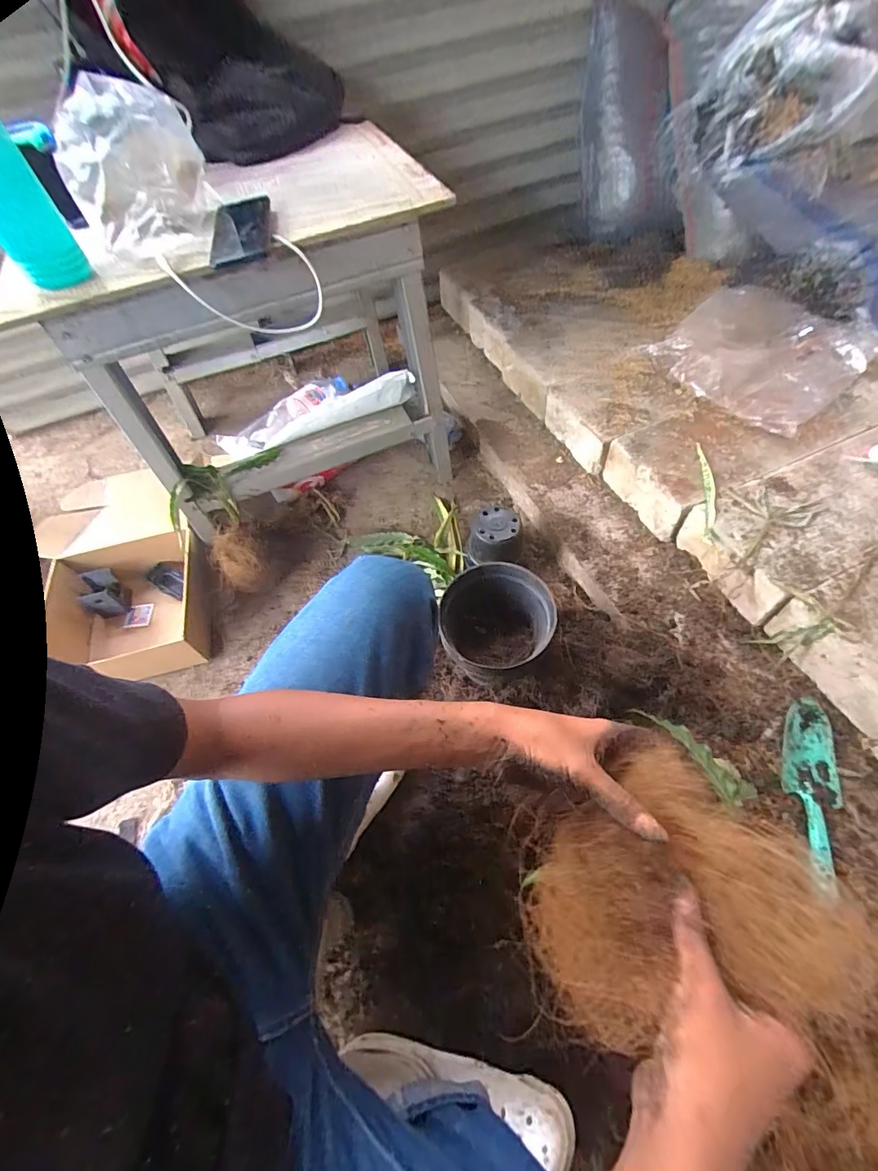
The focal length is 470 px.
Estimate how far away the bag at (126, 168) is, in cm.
54.2
